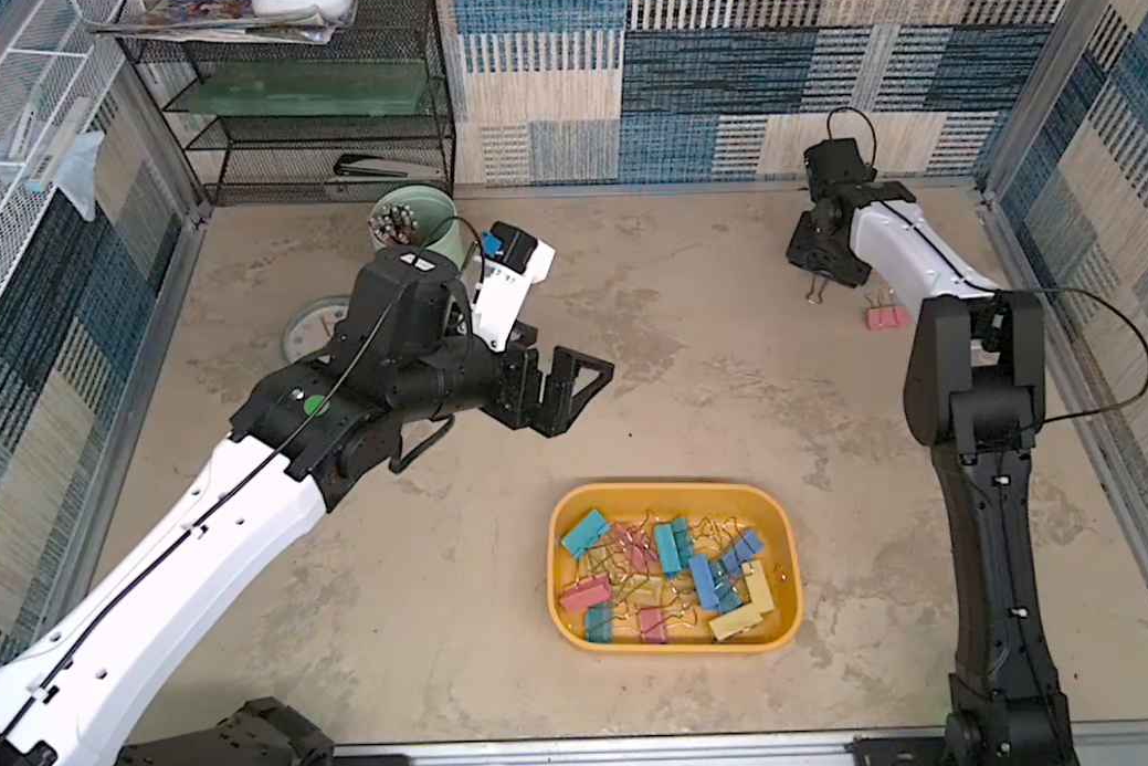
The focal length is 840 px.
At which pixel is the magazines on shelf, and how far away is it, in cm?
(169, 14), 92.7 cm
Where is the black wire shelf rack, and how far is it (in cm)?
(283, 81), 100.2 cm
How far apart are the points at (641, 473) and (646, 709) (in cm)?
23.9
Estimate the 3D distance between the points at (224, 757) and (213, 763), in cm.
1.5
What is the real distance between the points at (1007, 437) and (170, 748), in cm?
65.6
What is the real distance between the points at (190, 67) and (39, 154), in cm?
32.7
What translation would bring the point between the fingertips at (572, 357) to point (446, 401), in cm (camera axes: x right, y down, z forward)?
-9.2, 1.9, -11.8
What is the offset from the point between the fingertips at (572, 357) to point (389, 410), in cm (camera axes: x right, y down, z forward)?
-12.0, 1.5, -18.1
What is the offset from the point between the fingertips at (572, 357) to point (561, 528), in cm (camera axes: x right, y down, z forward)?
-1.0, 19.3, 14.8
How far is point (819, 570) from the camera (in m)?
0.88
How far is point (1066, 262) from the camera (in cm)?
110.4
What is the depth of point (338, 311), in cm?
106.0
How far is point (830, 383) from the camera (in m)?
1.03
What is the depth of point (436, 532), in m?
0.92
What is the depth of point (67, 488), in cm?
96.0
